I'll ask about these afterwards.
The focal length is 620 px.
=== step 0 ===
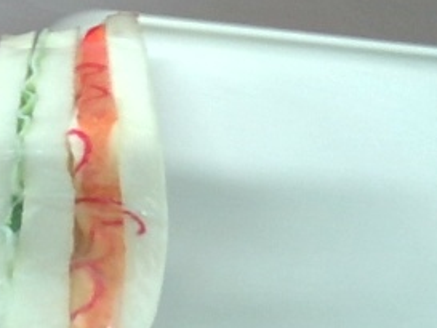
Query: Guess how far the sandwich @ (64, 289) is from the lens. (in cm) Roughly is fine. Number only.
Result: 12
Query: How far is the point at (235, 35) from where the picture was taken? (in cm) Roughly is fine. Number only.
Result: 27
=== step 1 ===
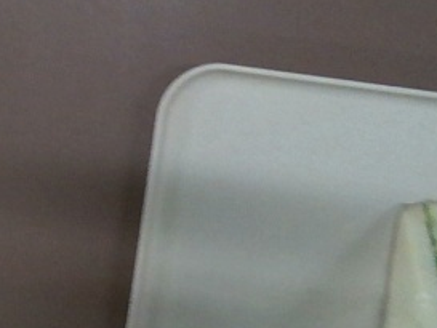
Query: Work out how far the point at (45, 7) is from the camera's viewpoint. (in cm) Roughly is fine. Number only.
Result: 35
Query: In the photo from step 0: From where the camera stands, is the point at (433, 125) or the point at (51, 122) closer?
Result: point at (51, 122)
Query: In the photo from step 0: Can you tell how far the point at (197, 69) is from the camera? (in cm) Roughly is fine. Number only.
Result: 27
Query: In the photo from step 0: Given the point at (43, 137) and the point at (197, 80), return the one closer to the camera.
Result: point at (43, 137)
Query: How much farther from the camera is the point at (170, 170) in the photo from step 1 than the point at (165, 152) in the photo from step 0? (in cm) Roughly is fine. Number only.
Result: 9
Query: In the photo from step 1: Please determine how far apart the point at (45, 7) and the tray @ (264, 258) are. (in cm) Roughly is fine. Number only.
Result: 20
